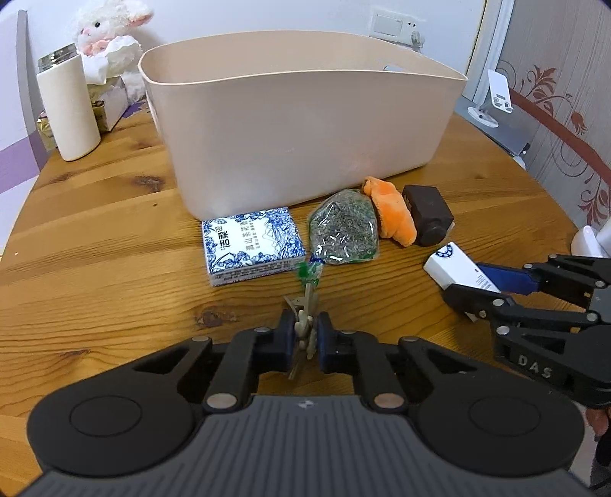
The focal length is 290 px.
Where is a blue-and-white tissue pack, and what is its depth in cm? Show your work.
Position in the image: (251, 244)
Edge pixels: (204, 255), (299, 234)
Apparent size = sqrt((299 - 204)**2 + (255 - 234)**2) = 97 px
True size ~ 6.3 cm
Distance = focal length * true size / apparent size = 290 * 6.3 / 97 = 18.8 cm
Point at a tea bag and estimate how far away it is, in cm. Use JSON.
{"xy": [344, 228], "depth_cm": 19.5}
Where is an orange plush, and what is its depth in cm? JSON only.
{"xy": [393, 218], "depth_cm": 20.1}
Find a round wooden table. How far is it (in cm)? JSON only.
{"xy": [95, 229], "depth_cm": 20.4}
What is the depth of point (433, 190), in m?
0.224
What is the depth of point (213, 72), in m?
0.271
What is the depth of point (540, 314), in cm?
11.3
